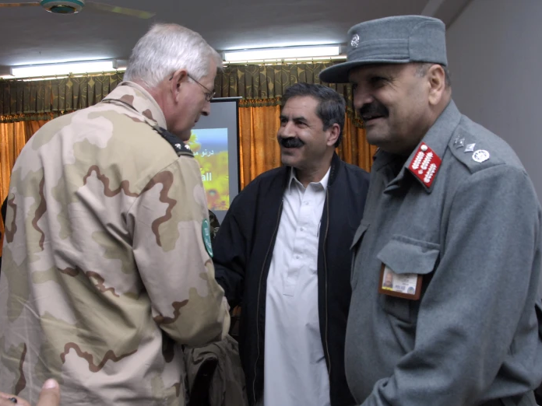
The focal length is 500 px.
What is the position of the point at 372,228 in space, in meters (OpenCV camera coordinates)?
(0.23, 0.06, 1.10)

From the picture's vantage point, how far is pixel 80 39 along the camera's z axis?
5.01 m

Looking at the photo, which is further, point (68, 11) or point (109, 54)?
point (109, 54)

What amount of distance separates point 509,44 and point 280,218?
1954mm

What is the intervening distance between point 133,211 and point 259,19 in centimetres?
400

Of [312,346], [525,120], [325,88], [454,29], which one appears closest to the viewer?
[312,346]

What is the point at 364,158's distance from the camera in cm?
595

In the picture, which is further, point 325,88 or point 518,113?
point 518,113

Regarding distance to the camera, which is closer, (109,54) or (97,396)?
(97,396)

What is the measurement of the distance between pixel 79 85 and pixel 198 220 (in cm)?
579

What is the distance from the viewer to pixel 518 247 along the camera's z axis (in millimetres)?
813

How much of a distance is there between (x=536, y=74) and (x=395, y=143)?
6.04 ft

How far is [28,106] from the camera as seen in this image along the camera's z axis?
20.7ft

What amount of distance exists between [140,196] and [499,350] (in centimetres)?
73

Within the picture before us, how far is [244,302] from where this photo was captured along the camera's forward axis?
1.74 metres

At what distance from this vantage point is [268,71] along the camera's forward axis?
5969mm

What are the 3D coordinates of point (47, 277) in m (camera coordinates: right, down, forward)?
(-0.47, 0.16, 1.05)

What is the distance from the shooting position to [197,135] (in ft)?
18.9

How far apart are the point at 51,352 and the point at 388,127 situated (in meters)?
0.84

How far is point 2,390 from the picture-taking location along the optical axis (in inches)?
42.8

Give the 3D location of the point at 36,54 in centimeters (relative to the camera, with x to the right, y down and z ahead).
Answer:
(-257, -163, 548)

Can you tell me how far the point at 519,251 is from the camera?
2.67 ft

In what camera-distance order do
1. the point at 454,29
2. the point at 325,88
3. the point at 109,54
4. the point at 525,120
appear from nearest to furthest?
1. the point at 325,88
2. the point at 525,120
3. the point at 454,29
4. the point at 109,54
